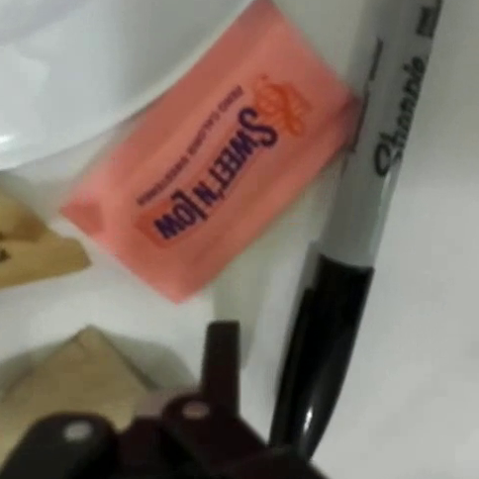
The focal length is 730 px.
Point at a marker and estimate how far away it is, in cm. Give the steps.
Location: (369, 184)
Opposite edges: (339, 178), (392, 191)
Span in pixels = √((392 − 339)² + (191 − 178)²) = 55 px
True span ≈ 1.1 cm
Distance = focal length × true span / span in pixels = 730 × 1.1 / 55 = 14.6 cm
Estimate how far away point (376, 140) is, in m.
0.147
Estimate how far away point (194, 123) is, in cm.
14.9
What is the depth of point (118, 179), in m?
0.152
